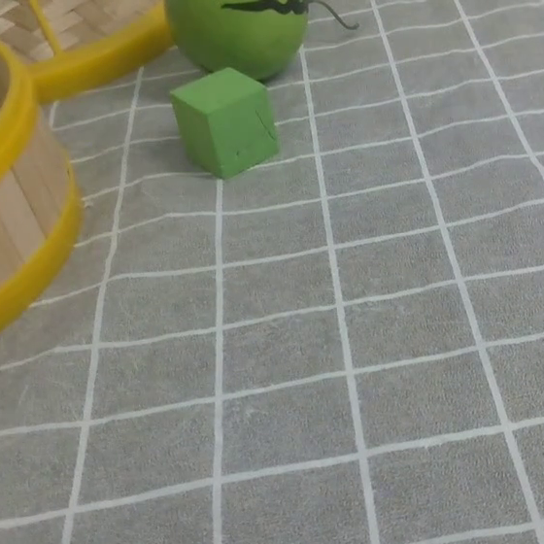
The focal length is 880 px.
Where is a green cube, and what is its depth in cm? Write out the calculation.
Pixel: (221, 105)
Endpoints: (209, 75), (245, 169)
Size in pixels = √((245 - 209)² + (169 - 75)²) = 101 px
Real size ≈ 4.8 cm
Depth = focal length × real size / size in pixels = 880 × 4.8 / 101 = 41.8 cm
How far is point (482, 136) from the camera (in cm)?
42.5
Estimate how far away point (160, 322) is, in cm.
35.8
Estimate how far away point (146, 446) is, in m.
0.309
